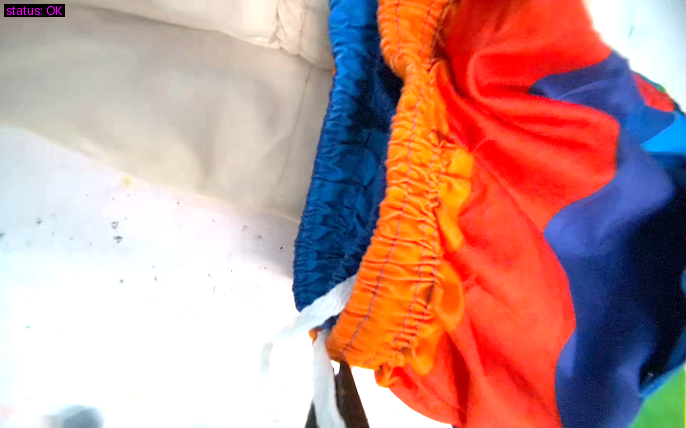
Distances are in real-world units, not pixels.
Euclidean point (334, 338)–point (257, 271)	6.8 centimetres
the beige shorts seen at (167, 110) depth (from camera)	11.5 centimetres
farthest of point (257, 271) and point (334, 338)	point (257, 271)
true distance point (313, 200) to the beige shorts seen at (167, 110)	8.1 centimetres
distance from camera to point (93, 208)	11.6 centimetres
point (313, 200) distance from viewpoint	11.2 centimetres
